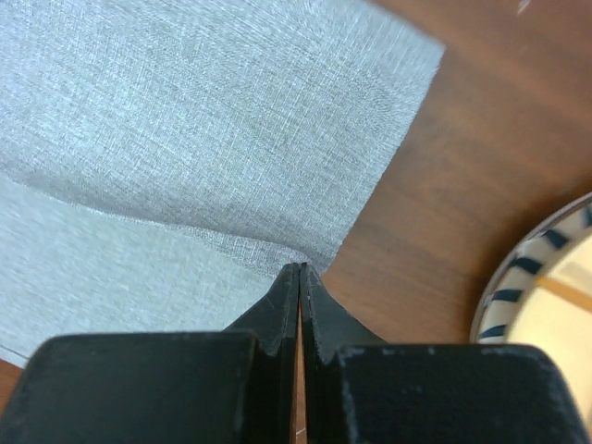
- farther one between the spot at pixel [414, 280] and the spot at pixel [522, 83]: the spot at pixel [414, 280]
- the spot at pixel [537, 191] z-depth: 20.3 centimetres
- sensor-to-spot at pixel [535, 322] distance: 21.2 centimetres
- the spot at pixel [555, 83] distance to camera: 18.5 centimetres
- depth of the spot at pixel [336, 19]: 18.1 centimetres
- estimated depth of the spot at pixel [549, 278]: 19.8 centimetres
